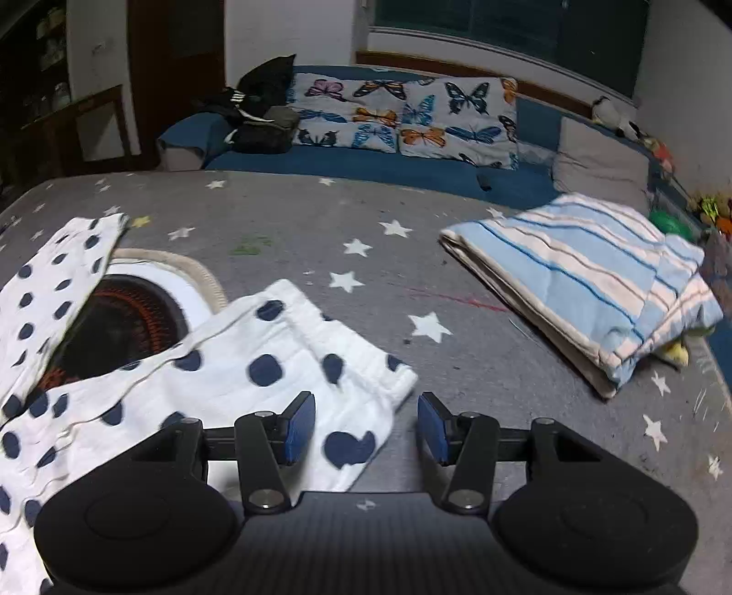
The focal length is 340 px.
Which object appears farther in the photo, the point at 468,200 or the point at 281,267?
the point at 468,200

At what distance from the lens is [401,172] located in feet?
4.034

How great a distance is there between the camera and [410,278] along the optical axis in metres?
0.261

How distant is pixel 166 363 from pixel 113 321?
0.275ft

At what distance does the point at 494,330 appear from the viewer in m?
0.229

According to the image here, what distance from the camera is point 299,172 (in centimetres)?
115.6

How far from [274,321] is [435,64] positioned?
6.920 ft

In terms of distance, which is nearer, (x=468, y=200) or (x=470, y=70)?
(x=468, y=200)

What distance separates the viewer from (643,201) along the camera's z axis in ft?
4.181

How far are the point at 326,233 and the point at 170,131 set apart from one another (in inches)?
50.52

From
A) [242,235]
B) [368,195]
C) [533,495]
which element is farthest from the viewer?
[368,195]

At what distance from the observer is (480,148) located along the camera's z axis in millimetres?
1396

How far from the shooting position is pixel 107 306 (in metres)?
0.223

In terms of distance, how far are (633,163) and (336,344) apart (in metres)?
1.981

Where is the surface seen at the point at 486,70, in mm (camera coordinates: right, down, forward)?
(783, -1616, 1681)

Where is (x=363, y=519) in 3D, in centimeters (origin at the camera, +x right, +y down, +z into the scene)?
(-0.1, 3.5, 5.2)

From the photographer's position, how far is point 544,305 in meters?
0.217
